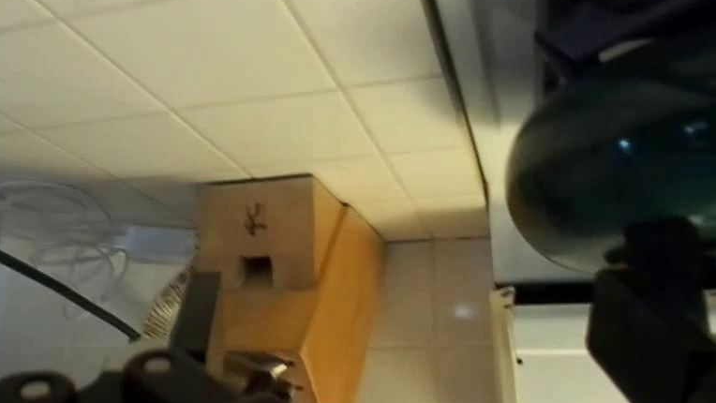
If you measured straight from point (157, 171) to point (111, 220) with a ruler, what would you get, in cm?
15.7 centimetres.

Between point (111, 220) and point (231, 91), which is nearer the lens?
Point (231, 91).

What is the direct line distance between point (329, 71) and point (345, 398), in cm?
29.2 centimetres.

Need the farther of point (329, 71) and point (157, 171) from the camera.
Point (157, 171).

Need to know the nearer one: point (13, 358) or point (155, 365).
Point (155, 365).

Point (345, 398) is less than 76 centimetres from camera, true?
Yes.

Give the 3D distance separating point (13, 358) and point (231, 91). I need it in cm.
62.8 centimetres.

